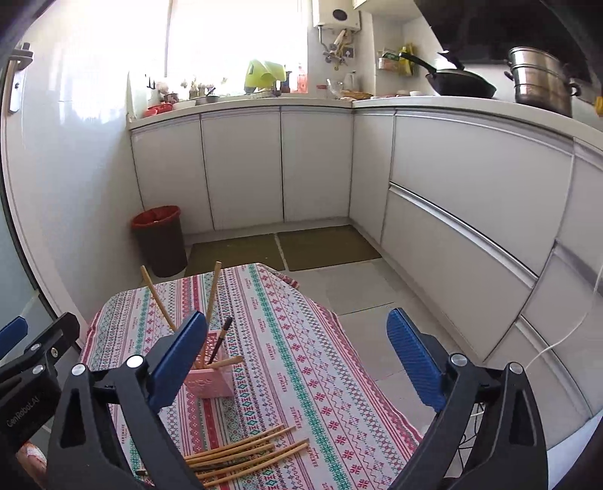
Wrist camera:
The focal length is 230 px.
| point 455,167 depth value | 0.550 m. |
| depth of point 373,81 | 1.211 m. |
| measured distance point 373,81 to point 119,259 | 1.794 m. |
